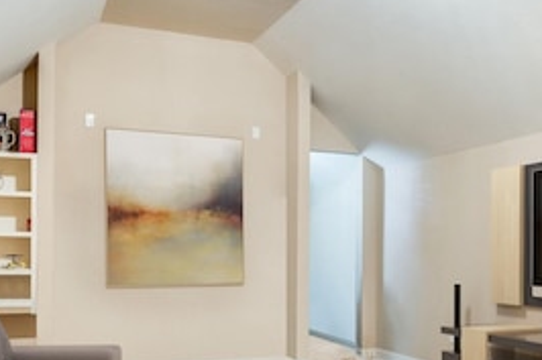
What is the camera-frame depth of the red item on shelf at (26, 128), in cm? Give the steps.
Opposite edges: (27, 108), (27, 153)
True size parallel to the image plane ≈ 36.4 cm
Size in the image = 153 − 108 = 45 px
Focal length ≈ 690 px
Distance = focal length × true size ÷ size in the image = 690 × 36.4 ÷ 45 = 558.1 cm
